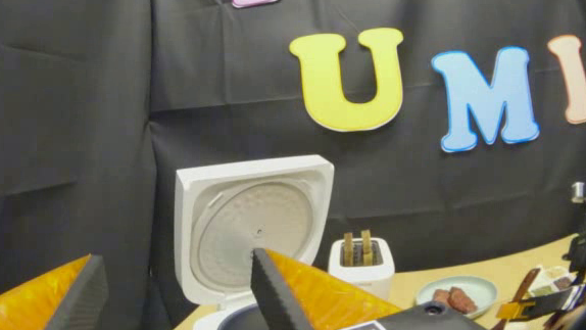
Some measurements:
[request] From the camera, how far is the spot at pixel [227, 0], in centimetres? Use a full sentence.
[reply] The spot at pixel [227, 0] appears at a camera distance of 100.7 centimetres.
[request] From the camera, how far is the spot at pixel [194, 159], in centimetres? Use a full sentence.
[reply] The spot at pixel [194, 159] appears at a camera distance of 105.3 centimetres.
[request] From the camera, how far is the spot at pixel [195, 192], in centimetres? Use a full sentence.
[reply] The spot at pixel [195, 192] appears at a camera distance of 39.4 centimetres.
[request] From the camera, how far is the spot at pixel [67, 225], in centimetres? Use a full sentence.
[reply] The spot at pixel [67, 225] appears at a camera distance of 73.0 centimetres.
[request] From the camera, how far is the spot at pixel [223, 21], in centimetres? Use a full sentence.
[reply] The spot at pixel [223, 21] appears at a camera distance of 101.4 centimetres.
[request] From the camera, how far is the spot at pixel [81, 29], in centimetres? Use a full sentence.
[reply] The spot at pixel [81, 29] appears at a camera distance of 74.2 centimetres.
